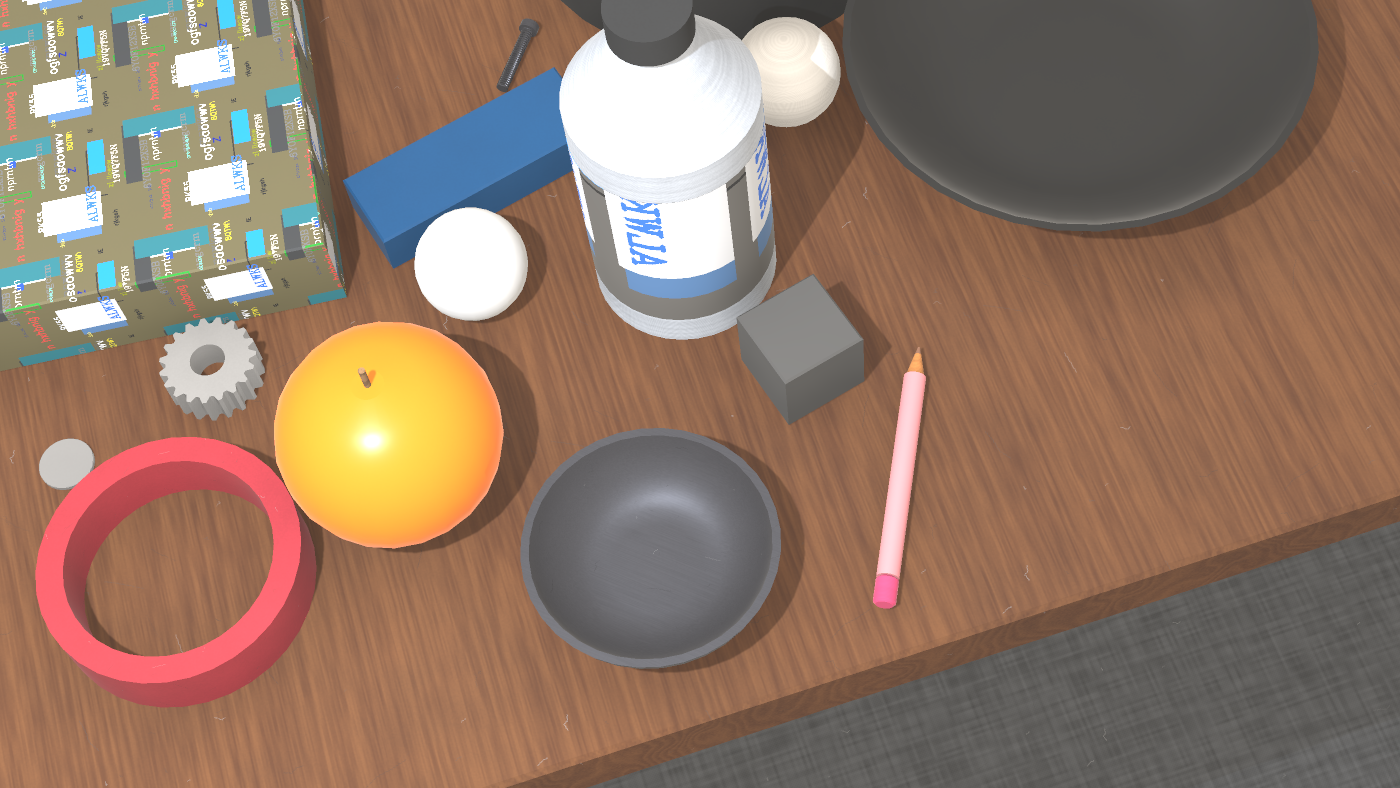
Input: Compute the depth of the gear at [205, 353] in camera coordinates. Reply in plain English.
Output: Seen from the camera, the gear at [205, 353] lies at a depth of 84.7 centimetres.
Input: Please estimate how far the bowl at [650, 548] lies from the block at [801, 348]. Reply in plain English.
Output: The 3D distance between the bowl at [650, 548] and the block at [801, 348] comes to 9.0 centimetres.
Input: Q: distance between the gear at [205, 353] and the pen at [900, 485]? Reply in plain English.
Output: A straight line from the gear at [205, 353] to the pen at [900, 485] would be 26.9 centimetres long.
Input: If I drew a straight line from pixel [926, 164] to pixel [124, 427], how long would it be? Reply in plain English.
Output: Pixel [926, 164] and pixel [124, 427] sit about 32.1 centimetres from each other.
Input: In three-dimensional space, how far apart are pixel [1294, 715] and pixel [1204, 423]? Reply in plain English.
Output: The distance from pixel [1294, 715] to pixel [1204, 423] is 98.7 centimetres.
